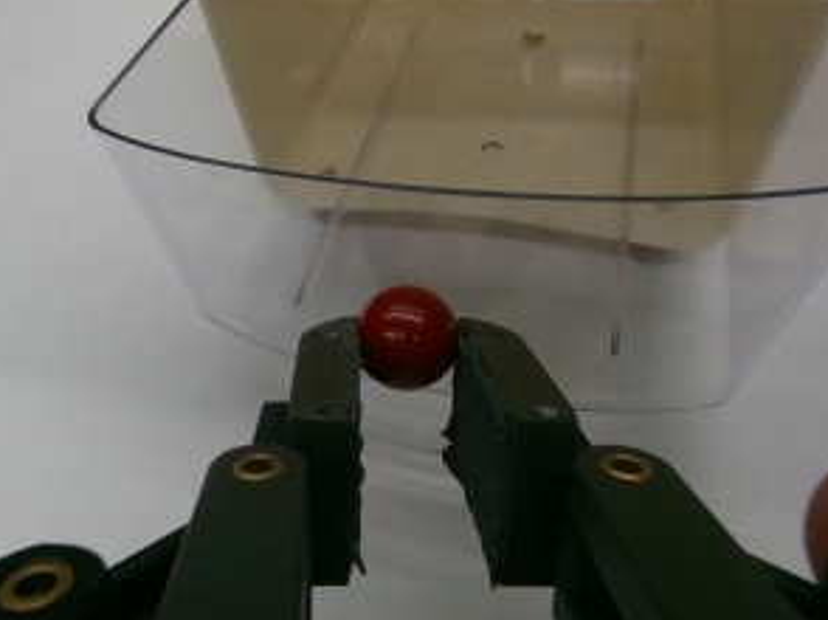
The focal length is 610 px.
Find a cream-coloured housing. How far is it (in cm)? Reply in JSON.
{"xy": [522, 91], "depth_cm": 22.0}
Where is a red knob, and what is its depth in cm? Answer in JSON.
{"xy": [409, 333], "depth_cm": 9.6}
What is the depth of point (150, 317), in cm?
18.9
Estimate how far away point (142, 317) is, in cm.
19.0
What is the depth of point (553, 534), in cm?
7.5
